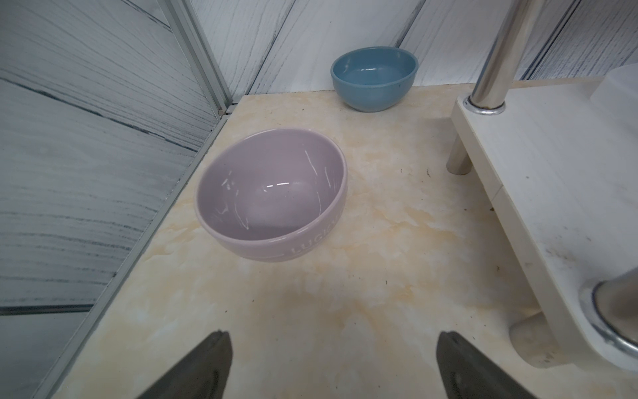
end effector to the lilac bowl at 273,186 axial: 13.6 cm
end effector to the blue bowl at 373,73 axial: 33.6 cm
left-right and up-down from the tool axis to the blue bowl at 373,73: 7.3 cm right and 11.0 cm up
